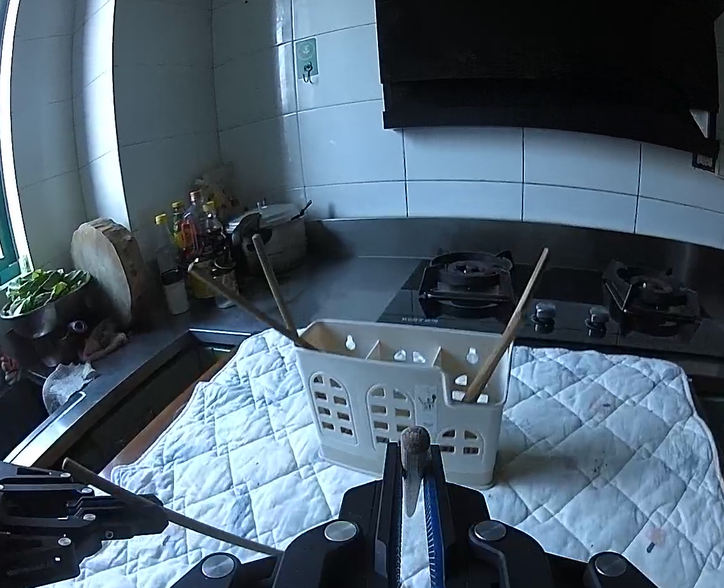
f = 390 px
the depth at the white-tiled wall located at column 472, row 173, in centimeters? About 103 centimeters.
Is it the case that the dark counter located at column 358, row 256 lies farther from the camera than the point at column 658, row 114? Yes.
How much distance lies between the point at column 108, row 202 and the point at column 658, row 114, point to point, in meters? About 1.50 meters.
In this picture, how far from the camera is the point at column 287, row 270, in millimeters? About 1133 millimeters.
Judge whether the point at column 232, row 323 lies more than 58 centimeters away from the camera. Yes.
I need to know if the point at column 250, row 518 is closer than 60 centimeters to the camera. Yes.
